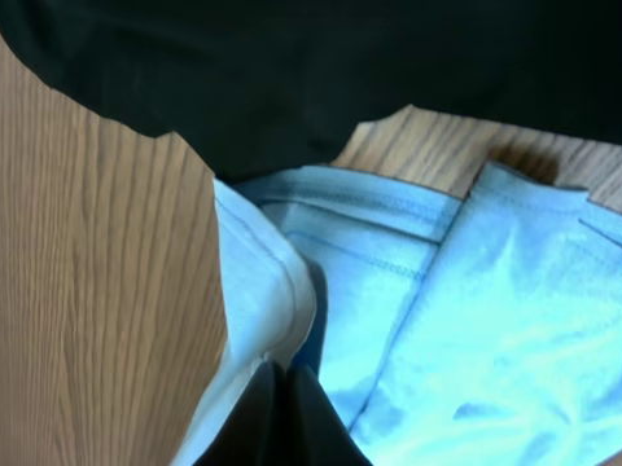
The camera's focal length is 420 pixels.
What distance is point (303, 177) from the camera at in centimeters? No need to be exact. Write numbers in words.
Twenty centimetres.
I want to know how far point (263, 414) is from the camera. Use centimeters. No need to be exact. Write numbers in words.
Seven centimetres.
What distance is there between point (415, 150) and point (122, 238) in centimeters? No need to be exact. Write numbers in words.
Eighteen centimetres.
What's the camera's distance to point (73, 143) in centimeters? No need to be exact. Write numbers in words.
Twenty-three centimetres.
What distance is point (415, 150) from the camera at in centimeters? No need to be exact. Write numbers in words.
Eighteen centimetres.
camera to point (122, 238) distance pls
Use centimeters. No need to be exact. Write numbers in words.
Twenty-six centimetres.
